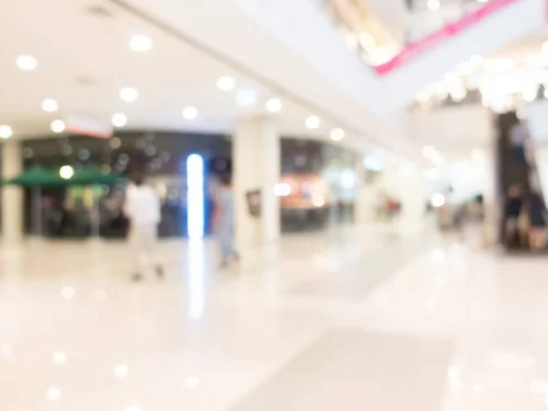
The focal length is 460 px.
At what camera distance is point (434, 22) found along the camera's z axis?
17850 mm

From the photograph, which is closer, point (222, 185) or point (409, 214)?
point (222, 185)

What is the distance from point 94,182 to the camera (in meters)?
13.7

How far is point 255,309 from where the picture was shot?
5103 mm

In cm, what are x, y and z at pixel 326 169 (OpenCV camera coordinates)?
(212, -142, 1810)

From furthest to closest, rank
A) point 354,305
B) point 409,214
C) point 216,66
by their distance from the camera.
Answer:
point 409,214, point 216,66, point 354,305

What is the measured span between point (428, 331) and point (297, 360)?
143cm

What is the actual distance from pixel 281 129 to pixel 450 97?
6027mm

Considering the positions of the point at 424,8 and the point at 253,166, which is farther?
the point at 424,8

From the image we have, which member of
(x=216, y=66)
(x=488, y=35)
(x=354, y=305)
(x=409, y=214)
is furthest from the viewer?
(x=409, y=214)

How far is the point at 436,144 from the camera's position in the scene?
15.6 meters

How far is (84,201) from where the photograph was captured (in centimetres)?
1549

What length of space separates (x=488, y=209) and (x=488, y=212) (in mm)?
65

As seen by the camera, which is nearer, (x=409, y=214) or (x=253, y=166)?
(x=253, y=166)

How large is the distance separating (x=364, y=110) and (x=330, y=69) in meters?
2.79

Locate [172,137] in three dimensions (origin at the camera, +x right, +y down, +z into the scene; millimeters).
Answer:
(-3277, -2195, 14898)

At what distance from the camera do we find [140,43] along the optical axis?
6383 mm

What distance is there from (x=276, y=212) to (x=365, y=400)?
10833mm

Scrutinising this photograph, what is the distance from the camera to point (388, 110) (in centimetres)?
1187

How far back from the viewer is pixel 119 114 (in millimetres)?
11975

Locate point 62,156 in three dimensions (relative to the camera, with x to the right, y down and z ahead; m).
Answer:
(-7.14, -1.66, 15.84)

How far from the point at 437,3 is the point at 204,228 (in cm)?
1211

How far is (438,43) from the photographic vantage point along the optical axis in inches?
446
